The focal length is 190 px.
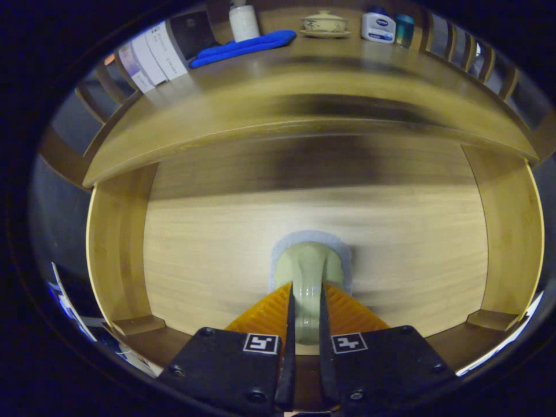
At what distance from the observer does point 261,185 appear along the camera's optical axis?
0.696ft

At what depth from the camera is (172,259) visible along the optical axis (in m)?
0.21

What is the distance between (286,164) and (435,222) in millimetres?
193

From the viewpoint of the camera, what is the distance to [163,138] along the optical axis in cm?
10.1

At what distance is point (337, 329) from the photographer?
0.07 metres

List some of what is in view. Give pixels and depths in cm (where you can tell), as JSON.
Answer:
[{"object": "drawer", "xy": [234, 254], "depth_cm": 19.3}, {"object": "blue cloth", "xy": [243, 47]}, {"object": "countertop", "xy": [304, 98], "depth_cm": 8.7}]

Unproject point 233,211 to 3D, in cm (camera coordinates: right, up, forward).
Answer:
(-5.1, -0.3, 21.0)

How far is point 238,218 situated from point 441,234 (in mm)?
233

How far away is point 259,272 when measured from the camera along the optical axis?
0.18 metres

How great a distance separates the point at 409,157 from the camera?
0.18 meters

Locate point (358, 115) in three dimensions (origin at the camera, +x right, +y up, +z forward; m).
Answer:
(0.037, 0.054, 0.075)

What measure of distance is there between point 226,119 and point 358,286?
0.19 metres

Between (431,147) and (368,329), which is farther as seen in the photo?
(431,147)

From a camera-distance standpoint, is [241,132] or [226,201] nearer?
[241,132]

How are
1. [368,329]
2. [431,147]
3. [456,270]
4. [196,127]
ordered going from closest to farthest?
[368,329], [196,127], [456,270], [431,147]

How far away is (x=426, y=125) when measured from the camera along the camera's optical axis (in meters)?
0.07

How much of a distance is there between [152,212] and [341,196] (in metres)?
0.27

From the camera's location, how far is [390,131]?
76mm
